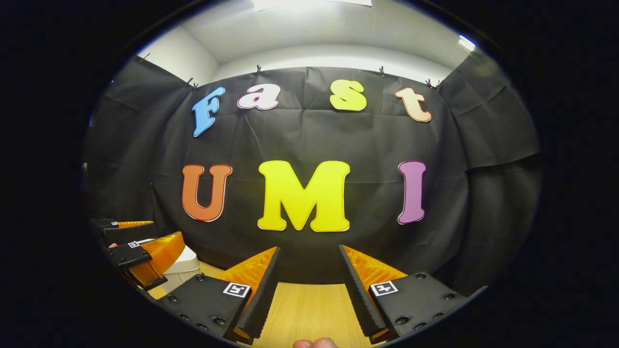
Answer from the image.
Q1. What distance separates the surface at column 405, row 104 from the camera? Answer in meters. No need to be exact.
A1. From the lens, the surface at column 405, row 104 is about 0.67m away.

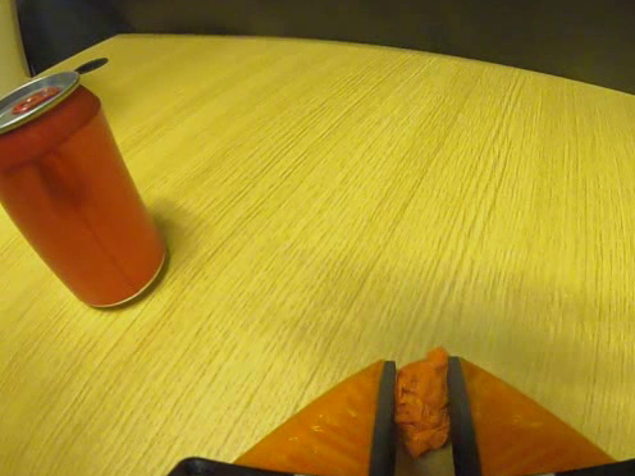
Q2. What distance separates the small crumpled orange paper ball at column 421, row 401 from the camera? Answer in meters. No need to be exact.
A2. From the lens, the small crumpled orange paper ball at column 421, row 401 is about 0.13m away.

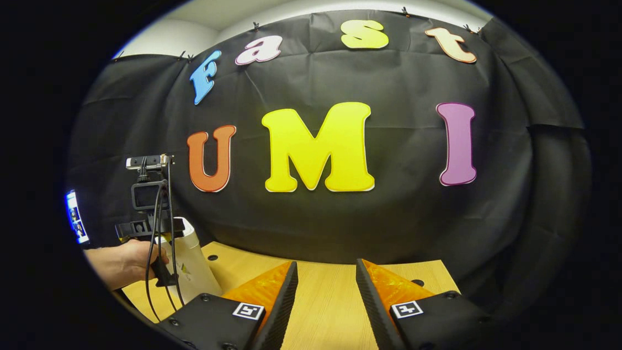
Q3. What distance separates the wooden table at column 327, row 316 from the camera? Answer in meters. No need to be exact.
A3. From the lens, the wooden table at column 327, row 316 is about 0.34m away.

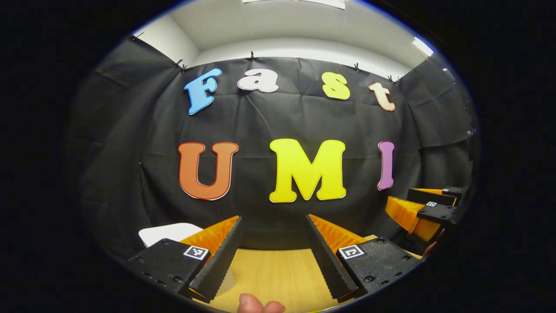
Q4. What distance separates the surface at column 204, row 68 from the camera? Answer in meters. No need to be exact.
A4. From the lens, the surface at column 204, row 68 is about 0.68m away.

